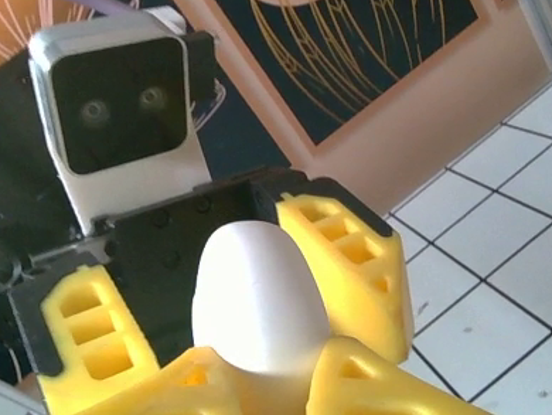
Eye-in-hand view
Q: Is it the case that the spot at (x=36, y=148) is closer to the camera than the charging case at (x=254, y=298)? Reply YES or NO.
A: NO
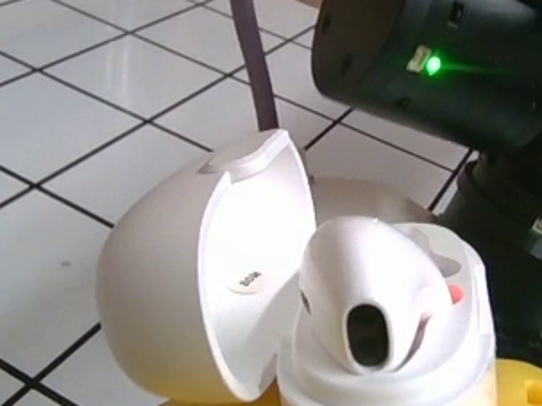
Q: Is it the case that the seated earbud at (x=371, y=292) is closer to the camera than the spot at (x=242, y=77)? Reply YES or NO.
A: YES
